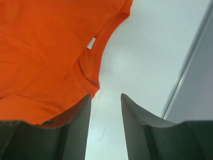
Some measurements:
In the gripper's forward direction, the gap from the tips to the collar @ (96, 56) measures 13.9 centimetres.
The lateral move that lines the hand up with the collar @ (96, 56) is 2.3 centimetres left.
